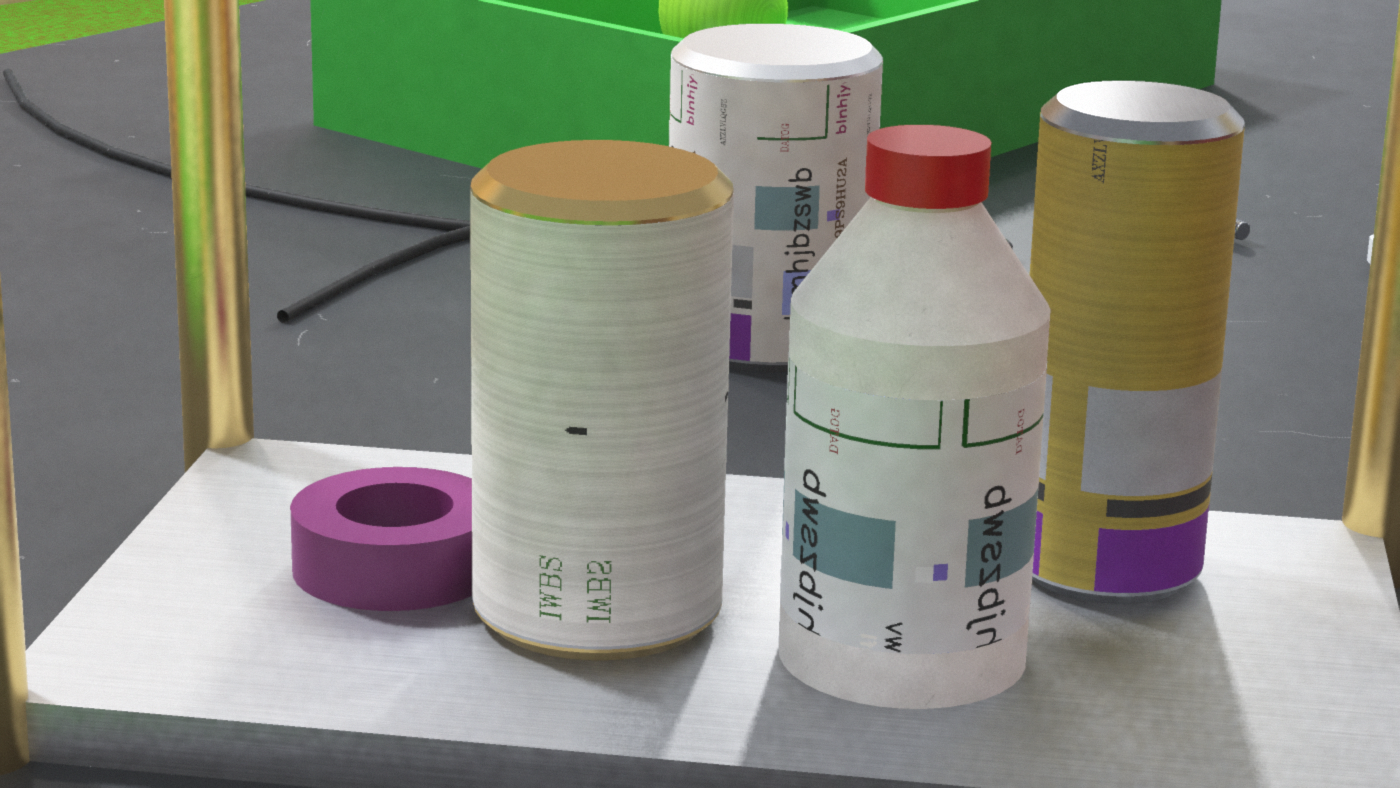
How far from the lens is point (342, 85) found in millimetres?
1252

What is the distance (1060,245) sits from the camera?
711 mm

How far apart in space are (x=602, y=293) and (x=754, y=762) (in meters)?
0.118

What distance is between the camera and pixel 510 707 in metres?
0.671

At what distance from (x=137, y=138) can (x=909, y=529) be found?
0.675 metres

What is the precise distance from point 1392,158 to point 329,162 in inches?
22.81

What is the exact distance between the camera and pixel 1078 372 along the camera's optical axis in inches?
28.22

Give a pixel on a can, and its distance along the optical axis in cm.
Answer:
(777, 157), 92.9 cm

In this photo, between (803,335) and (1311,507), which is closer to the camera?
(803,335)

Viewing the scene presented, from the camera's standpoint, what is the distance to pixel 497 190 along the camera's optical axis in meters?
0.668

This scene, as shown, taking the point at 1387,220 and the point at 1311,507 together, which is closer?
the point at 1387,220

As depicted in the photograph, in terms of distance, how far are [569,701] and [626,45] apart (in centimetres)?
50.8

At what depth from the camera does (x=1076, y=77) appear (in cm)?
128.7

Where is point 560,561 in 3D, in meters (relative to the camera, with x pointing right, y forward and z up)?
(-0.035, 0.685, -0.042)

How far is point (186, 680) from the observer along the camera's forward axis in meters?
0.681

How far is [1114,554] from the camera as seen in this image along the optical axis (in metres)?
0.729

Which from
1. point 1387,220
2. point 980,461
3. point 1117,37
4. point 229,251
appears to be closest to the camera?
point 980,461

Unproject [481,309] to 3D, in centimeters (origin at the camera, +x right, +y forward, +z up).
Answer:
(-5.5, 68.0, 2.1)
